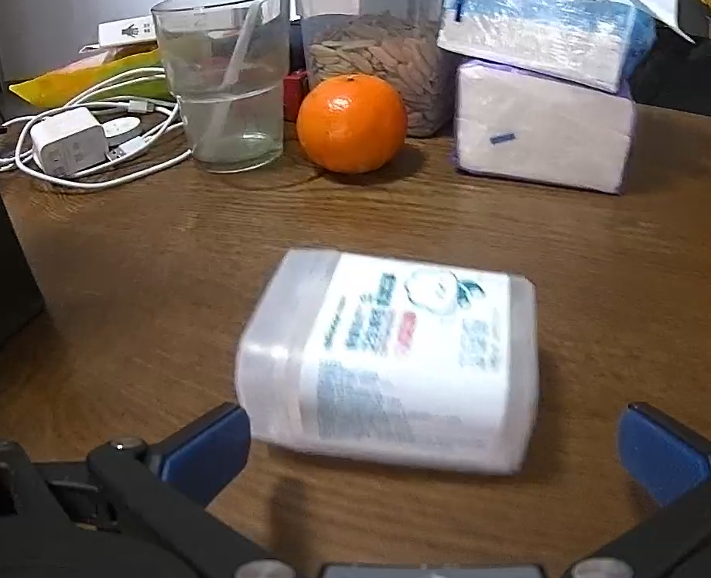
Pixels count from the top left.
Q1. Of the two, the surface at (381,77) and the wooden tabletop at (634,308), which is closest to the camera? Reply in plain English.
A1. Going with the wooden tabletop at (634,308).

Q2. Of the two, the surface at (235,563) and the surface at (510,347), which is closest to the camera? Reply in plain English.
A2. Going with the surface at (235,563).

Q3. Of the two, the surface at (287,88) and the surface at (515,335), which is closest to the camera? Reply in plain English.
A3. Going with the surface at (515,335).

Q4. Of the two, the surface at (13,146) and the surface at (650,79), which is closest to the camera? Reply in plain English.
A4. Going with the surface at (13,146).

